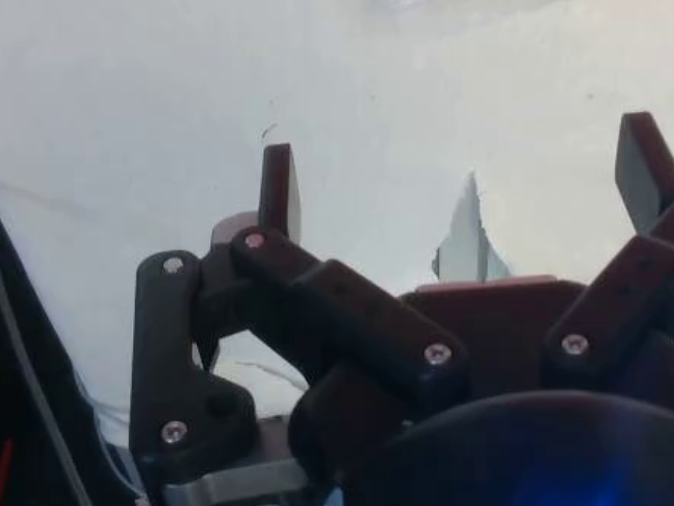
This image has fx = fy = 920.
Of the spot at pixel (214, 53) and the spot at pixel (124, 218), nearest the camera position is the spot at pixel (214, 53).
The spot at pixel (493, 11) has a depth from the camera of 590mm.
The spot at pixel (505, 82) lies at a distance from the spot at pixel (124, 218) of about 311mm.
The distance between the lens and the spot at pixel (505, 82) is 629mm.
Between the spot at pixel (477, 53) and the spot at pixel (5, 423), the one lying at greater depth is the spot at pixel (5, 423).
